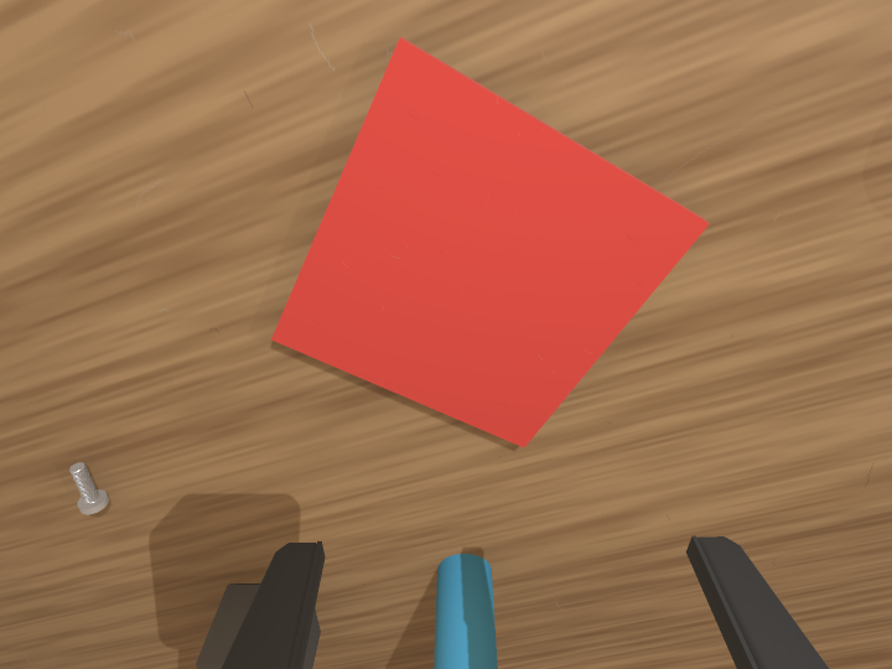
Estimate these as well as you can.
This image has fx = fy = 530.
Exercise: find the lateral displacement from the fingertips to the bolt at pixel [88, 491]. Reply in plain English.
14.1 cm to the left to line up with the bolt at pixel [88, 491].
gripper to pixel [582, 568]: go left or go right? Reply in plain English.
Right, no doubt.
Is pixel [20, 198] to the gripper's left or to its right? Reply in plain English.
Pretty sure it's left.
